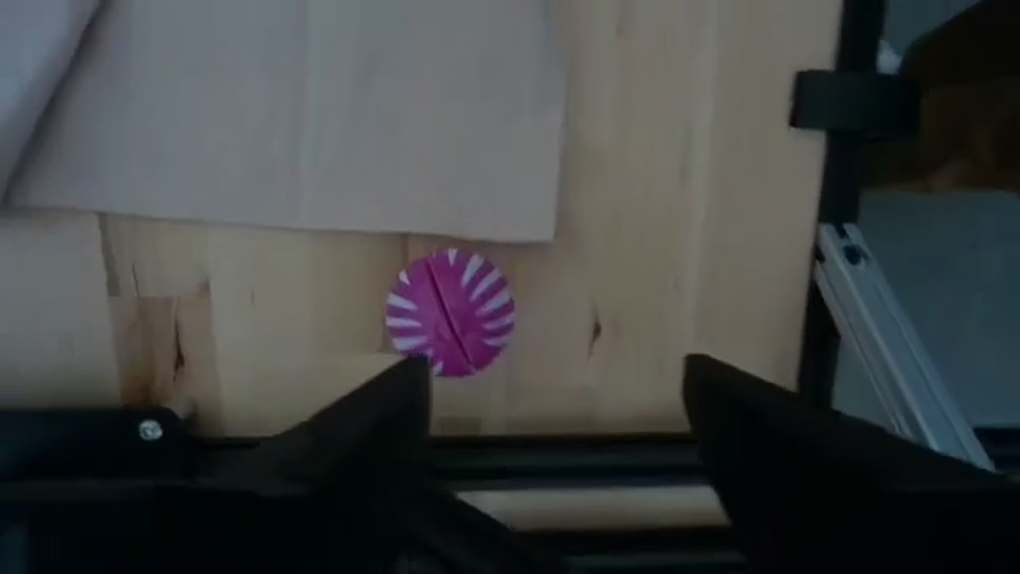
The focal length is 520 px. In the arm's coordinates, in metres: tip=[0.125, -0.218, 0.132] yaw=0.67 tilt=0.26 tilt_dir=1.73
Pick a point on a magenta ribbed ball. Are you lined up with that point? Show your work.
Magenta ribbed ball: pixel (450, 311)
Where the gripper would land: (506, 307)
Offset right in the picture ≈ -0.023 m
Offset up in the picture ≈ 0.000 m
Picture right, in the arm's axes = (cos(yaw), sin(yaw)) = (cos(0.67), sin(0.67)) = (0.784, 0.621)
Picture up, in the arm's axes = (-sin(yaw), cos(yaw)) = (-0.621, 0.784)
Move = offset right × picture right + offset up × picture up = -0.023 × (0.784, 0.621) + 0.000 × (-0.621, 0.784) = (-0.018, -0.014) m
Target = tip + move = (0.125, -0.218) + (-0.018, -0.014) = (0.107, -0.232) m
Distance to move = √((-0.018)² + (-0.014)²) = 0.023 m
Lined up (within 0.02 m)? 0.023 ≥ 0.02, so no
